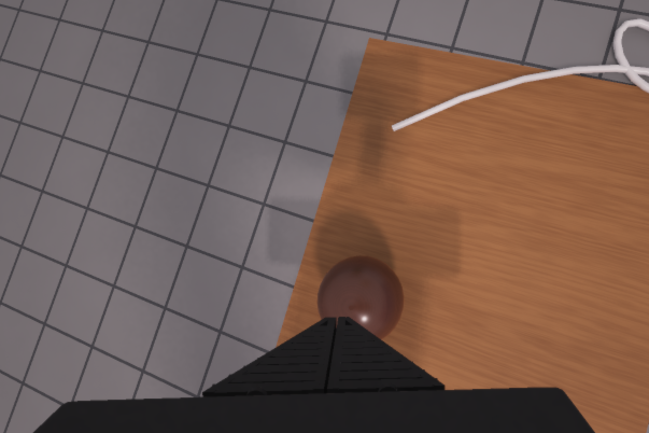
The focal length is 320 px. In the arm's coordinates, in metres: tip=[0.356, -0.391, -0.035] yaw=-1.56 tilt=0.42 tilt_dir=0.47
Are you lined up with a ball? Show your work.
Ball: at (363, 294)
Spot straight below the gripper: (359, 303)
Offset right in the image ≈ 0.002 m
Offset up in the image ≈ 0.005 m
Image right, in the arm's axes = (cos(yaw), sin(yaw)) = (cos(-1.56), sin(-1.56)) = (0.011, -1.000)
Image up, in the arm's axes = (-sin(yaw), cos(yaw)) = (1.000, 0.011)
Move = offset right × image right + offset up × image up = 0.002 × (0.011, -1.000) + 0.005 × (1.000, 0.011) = (0.005, -0.002) m
Target = tip + move = (0.356, -0.391) + (0.005, -0.002) = (0.361, -0.393) m
Length of the move = √(0.005² + (-0.002)²) = 0.005 m
Lined up (within 0.02 m)? 0.005 < 0.02, so yes
